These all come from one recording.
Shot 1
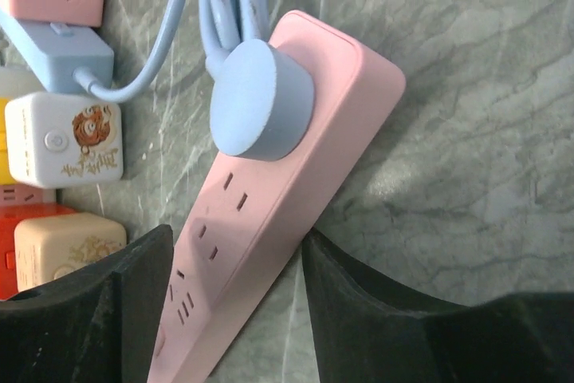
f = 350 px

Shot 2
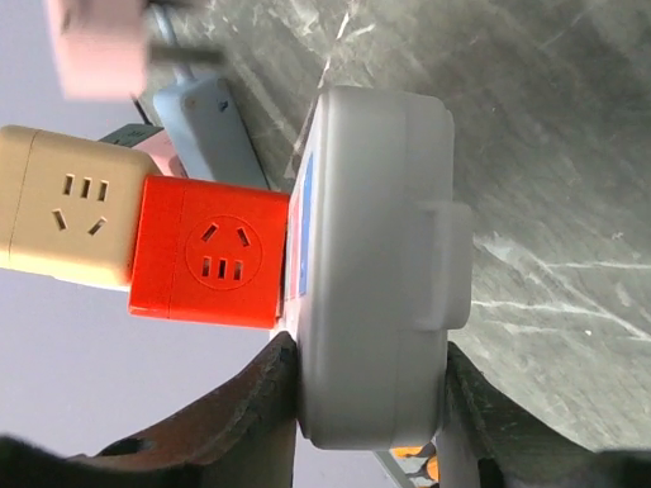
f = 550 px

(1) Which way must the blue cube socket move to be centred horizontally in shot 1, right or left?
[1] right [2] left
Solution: 1
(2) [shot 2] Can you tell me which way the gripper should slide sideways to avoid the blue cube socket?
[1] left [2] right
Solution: 2
